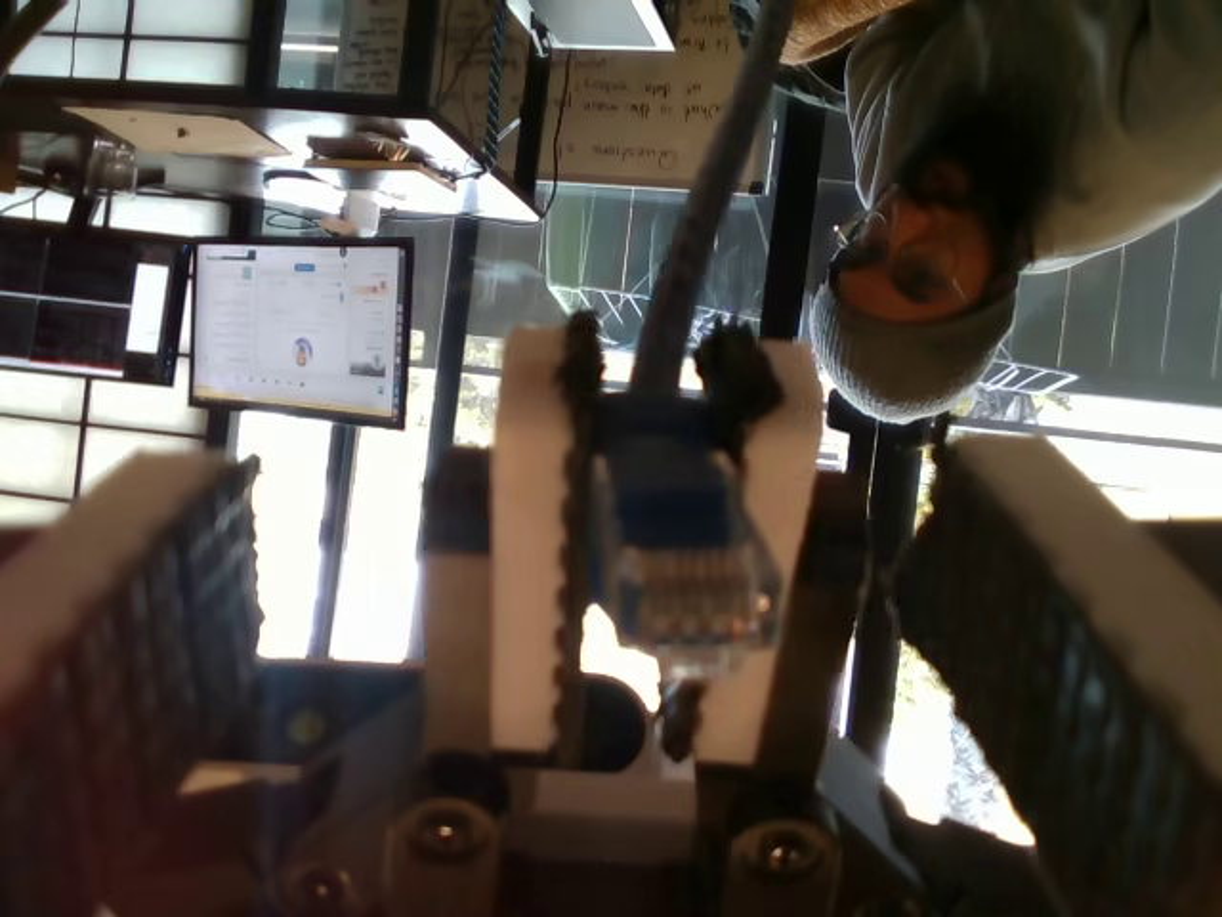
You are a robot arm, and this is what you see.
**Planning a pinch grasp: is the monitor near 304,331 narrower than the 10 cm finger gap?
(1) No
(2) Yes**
(1) No

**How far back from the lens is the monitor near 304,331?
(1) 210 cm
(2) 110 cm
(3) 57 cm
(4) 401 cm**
(1) 210 cm

